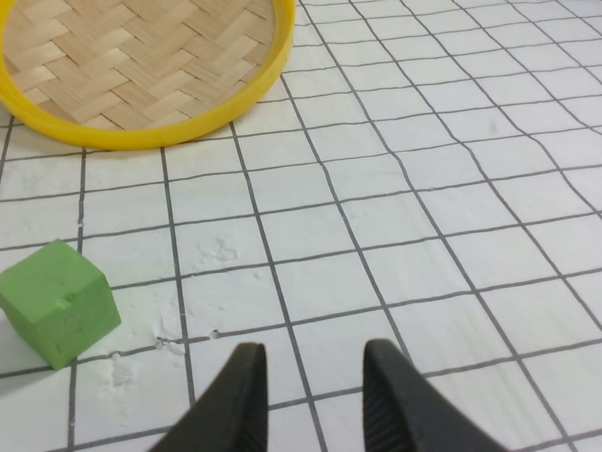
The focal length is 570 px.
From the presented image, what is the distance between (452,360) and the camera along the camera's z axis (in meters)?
0.254

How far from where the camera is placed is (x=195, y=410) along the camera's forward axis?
0.087 meters

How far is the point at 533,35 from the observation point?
505mm

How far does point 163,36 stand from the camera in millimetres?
427

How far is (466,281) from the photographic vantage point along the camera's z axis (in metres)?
0.288

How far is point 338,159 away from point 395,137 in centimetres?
4.7

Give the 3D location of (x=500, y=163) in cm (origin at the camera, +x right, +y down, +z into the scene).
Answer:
(12.6, -3.9, 36.4)

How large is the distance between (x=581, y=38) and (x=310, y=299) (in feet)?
1.254

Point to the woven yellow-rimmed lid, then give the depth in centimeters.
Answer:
(127, 63), 40.8 centimeters

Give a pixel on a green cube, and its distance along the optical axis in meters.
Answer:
(56,301), 0.226 meters

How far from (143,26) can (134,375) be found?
28.7cm

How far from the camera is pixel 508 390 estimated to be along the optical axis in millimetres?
243

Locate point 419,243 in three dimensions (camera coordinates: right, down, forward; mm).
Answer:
(64, 10, 308)

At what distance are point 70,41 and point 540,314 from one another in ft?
1.169

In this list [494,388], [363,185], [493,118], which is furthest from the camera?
[493,118]

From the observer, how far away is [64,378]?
0.240m

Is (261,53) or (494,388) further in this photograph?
(261,53)

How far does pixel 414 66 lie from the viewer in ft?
1.500

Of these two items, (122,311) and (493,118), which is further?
(493,118)
